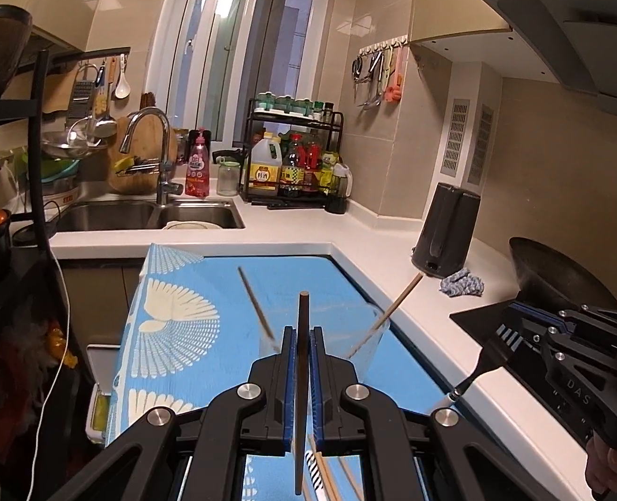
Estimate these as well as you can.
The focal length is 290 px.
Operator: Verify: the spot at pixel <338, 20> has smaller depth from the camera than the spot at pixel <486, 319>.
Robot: no
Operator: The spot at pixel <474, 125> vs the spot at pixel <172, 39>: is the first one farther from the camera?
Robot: no
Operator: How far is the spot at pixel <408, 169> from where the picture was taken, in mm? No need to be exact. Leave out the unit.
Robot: 978
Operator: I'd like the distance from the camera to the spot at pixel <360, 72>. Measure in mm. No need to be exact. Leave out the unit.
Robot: 1045
